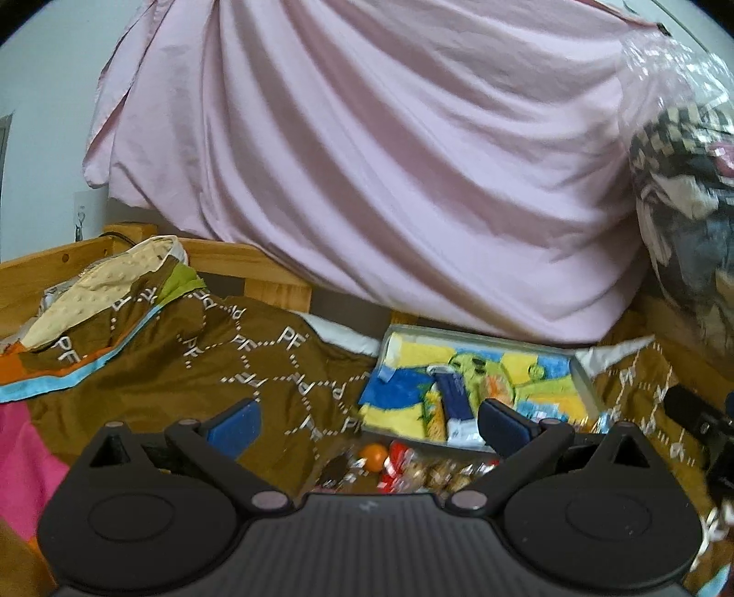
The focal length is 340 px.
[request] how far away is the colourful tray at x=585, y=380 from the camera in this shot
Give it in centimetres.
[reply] ~48.2 cm
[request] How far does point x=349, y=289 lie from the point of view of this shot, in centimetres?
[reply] ~54.2 cm
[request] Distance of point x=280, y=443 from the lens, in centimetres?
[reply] ~33.7 cm
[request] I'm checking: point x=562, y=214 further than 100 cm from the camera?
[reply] no
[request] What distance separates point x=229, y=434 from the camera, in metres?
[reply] ~0.106 m
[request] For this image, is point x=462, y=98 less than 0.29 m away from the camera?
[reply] no
